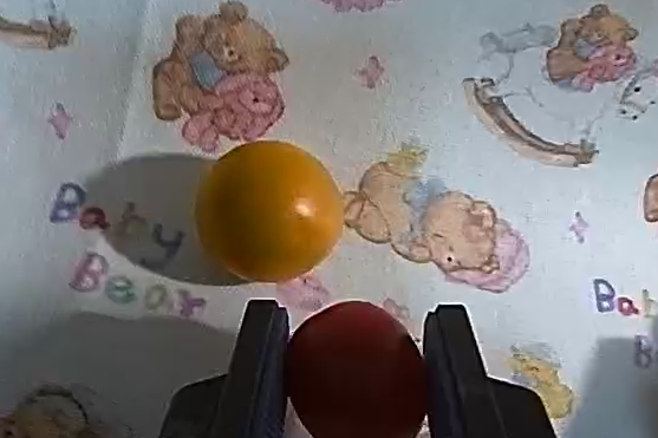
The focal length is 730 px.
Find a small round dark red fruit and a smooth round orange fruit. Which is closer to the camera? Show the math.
Small round dark red fruit: at (358, 397), depth ~ 11.0 cm
Smooth round orange fruit: at (269, 208), depth ~ 13.8 cm
Depths: 11.0 < 13.8
Closer to the camera: small round dark red fruit
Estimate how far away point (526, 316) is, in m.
0.165
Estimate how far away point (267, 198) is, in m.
0.138
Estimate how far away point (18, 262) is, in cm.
13.7
